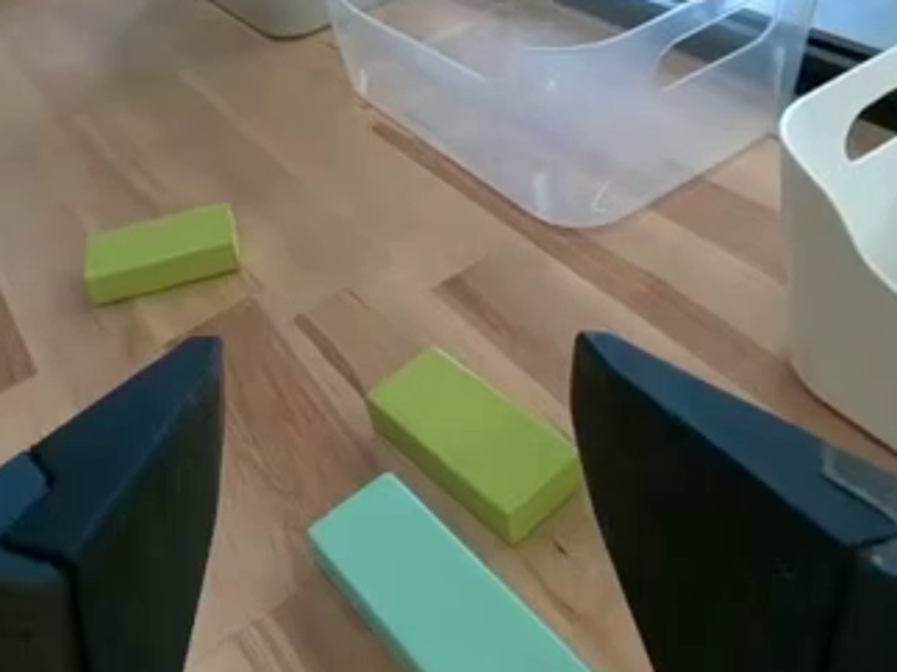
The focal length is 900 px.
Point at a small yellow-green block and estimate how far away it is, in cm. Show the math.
Pixel: (148, 256)
Opposite edges: (88, 272), (234, 235)
Span in pixels = √((234 − 88)² + (272 − 235)²) = 151 px
Real span ≈ 5.9 cm
Distance = focal length × real span / span in pixels = 900 × 5.9 / 151 = 35.2 cm
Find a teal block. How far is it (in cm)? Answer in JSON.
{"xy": [487, 659], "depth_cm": 20.6}
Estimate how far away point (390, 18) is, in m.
0.520
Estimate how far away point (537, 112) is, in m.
0.307
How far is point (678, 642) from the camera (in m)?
0.081
